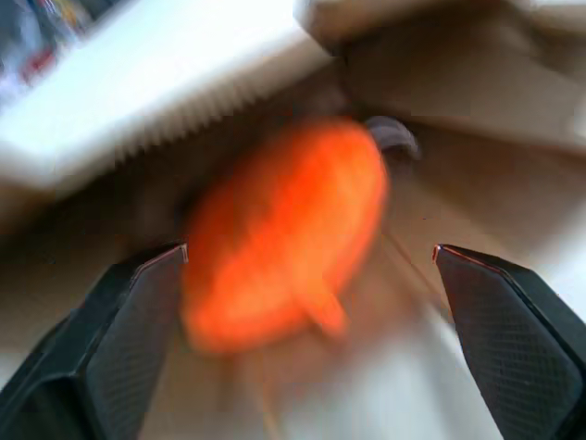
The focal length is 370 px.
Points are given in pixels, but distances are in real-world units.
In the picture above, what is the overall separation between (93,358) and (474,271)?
0.077m

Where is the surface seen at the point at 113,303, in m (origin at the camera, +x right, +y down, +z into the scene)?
(-0.031, 0.015, 0.063)

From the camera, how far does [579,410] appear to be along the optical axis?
0.056 m

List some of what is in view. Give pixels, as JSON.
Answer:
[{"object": "orange plush toy", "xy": [284, 234]}]

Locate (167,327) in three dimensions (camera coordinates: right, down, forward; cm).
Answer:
(-2.9, 2.5, 8.4)

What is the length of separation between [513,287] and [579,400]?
0.067ft

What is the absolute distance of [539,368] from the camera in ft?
0.205

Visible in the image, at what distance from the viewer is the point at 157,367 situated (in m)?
0.079

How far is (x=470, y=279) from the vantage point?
8.5cm

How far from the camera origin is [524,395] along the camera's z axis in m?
0.066

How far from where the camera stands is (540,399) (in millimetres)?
62

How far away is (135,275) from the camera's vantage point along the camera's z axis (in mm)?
71

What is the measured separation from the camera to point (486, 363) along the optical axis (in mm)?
78
